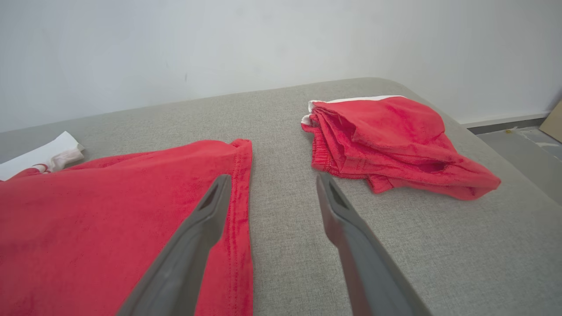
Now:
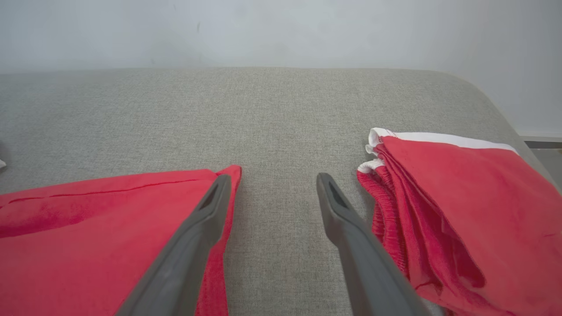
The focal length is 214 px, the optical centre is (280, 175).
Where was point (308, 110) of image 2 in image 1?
[269, 106]
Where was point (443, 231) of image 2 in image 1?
[345, 123]
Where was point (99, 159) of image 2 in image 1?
[122, 151]
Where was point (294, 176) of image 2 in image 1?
[263, 138]
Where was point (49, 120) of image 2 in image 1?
[79, 139]
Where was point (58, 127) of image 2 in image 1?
[87, 141]
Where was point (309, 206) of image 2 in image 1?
[274, 151]
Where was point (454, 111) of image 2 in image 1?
[375, 93]
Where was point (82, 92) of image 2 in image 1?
[102, 122]
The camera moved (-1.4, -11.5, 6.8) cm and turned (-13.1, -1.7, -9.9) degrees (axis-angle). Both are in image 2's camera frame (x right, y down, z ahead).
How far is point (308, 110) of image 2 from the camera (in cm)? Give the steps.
In image 1: (269, 106)
Lens distortion: small
Corrected for the turn = (269, 106) rotated by (13.1, 1.7, 9.9) degrees = (292, 46)
Parallax in y = 46 - 110 = -64 px
Pixels from centre = 46 - 175 = -129 px
Depth = (focal length · move down - pixels from centre · move ahead) / parallax = (214 · (-11.5) - (-129) · 6.8) / (-64) = (-2461 - (-877.2)) / (-64) = -1583.8 / (-64) = 24.7 cm
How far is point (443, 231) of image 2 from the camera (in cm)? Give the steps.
In image 1: (345, 123)
Lens distortion: small
Corrected for the turn = (345, 123) rotated by (13.1, 1.7, 9.9) degrees = (371, 81)
Parallax in y = 81 - 231 = -150 px
Pixels from centre = 81 - 175 = -94 px
Depth = (focal length · move down - pixels from centre · move ahead) / parallax = (214 · (-11.5) - (-94) · 6.8) / (-150) = (-2461 - (-639.2)) / (-150) = -1821.8 / (-150) = 12.1 cm
